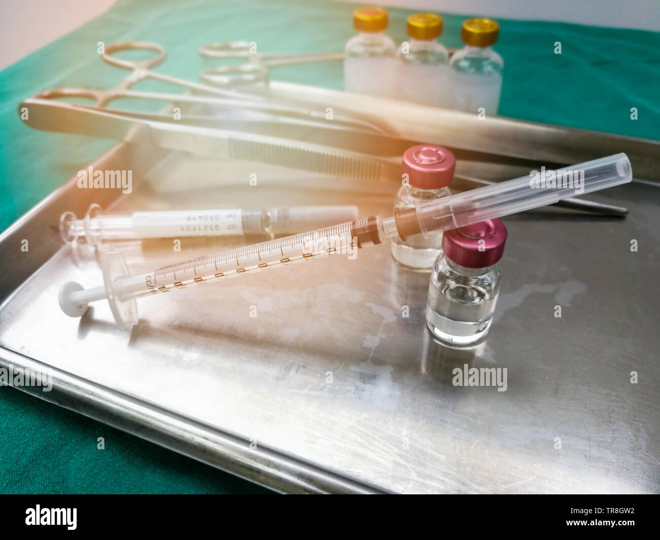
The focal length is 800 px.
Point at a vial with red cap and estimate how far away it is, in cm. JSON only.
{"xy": [466, 283], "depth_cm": 21.6}
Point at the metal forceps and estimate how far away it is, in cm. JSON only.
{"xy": [215, 92], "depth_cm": 30.4}
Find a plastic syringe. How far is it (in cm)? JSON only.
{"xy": [343, 237], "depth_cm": 22.9}
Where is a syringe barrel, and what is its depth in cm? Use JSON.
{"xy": [253, 259], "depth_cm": 23.1}
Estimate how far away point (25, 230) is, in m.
0.248
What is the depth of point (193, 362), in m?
0.217
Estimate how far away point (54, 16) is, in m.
0.394
